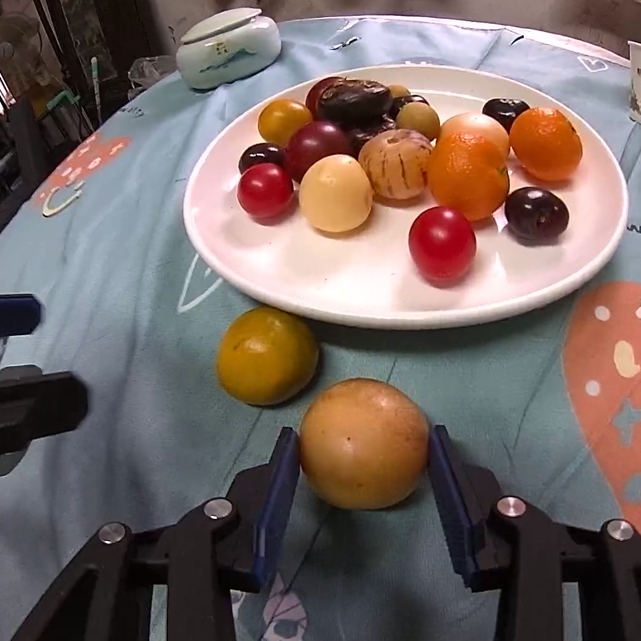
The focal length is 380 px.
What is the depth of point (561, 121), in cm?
16.6
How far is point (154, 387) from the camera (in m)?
0.16
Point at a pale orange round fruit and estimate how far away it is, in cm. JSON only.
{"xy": [546, 143], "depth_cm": 17.0}
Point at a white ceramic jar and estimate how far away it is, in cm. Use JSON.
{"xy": [234, 43], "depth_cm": 30.9}
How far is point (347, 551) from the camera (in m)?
0.12
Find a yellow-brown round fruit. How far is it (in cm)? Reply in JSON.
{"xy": [362, 432], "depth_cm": 11.0}
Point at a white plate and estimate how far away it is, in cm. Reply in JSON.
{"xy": [362, 278], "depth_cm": 17.2}
